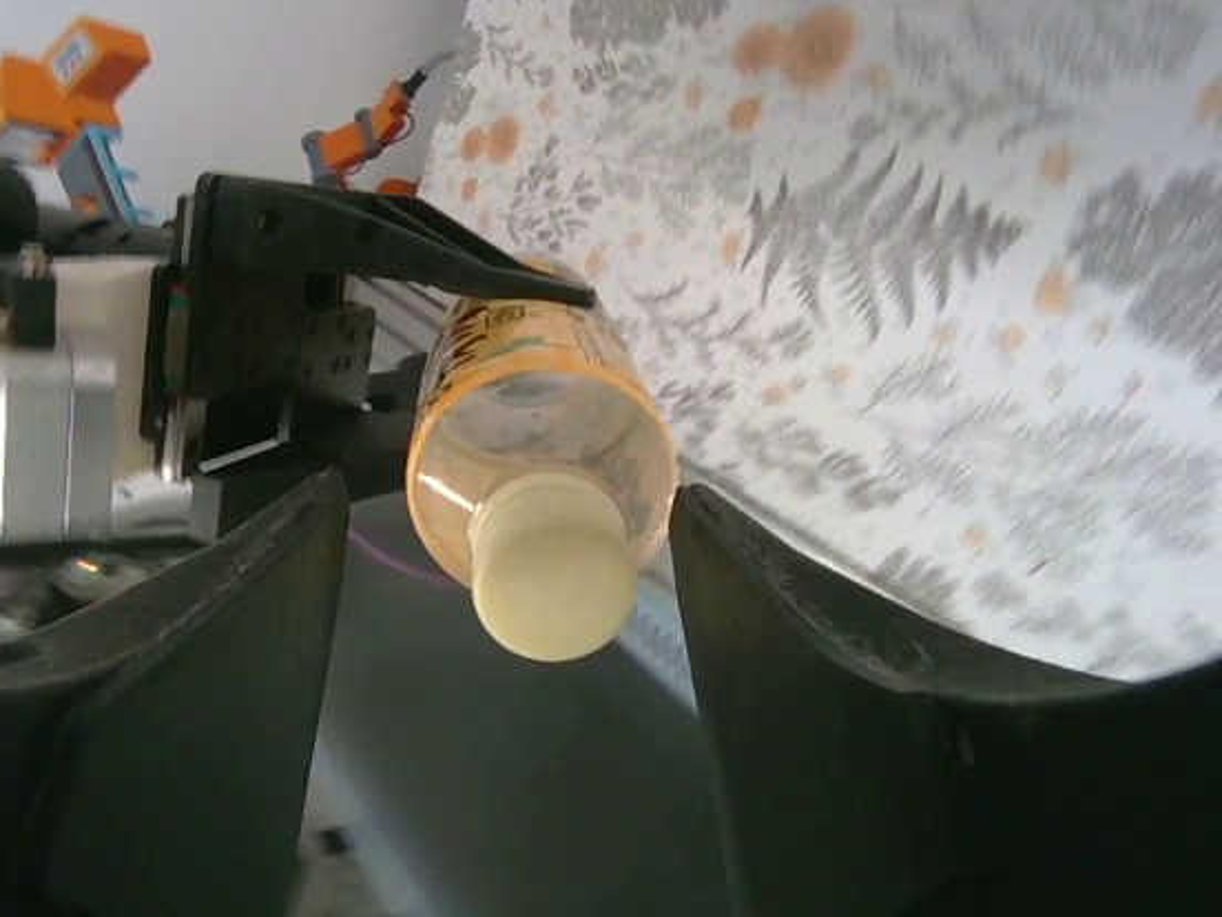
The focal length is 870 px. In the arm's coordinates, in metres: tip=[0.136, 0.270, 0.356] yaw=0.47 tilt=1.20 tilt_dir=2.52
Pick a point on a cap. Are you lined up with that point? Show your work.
Cap: pixel (550, 552)
Going straight down, the gripper lands at: (564, 495)
Error right in the image ≈ 0.000 m
Error up in the image ≈ -0.009 m
Image right, in the arm's axes = (cos(yaw), sin(yaw)) = (cos(0.47), sin(0.47)) = (0.892, 0.453)
Image up, in the arm's axes = (-sin(yaw), cos(yaw)) = (-0.453, 0.892)
Move = error right × image right + error up × image up = 0.000 × (0.892, 0.453) + (-0.009) × (-0.453, 0.892) = (0.004, -0.008) m
Target = tip + move = (0.136, 0.270) + (0.004, -0.008) = (0.140, 0.262) m
Length of the move = √(0.004² + (-0.008)²) = 0.009 m
Lined up (within 0.02 m)? 0.009 < 0.02, so yes
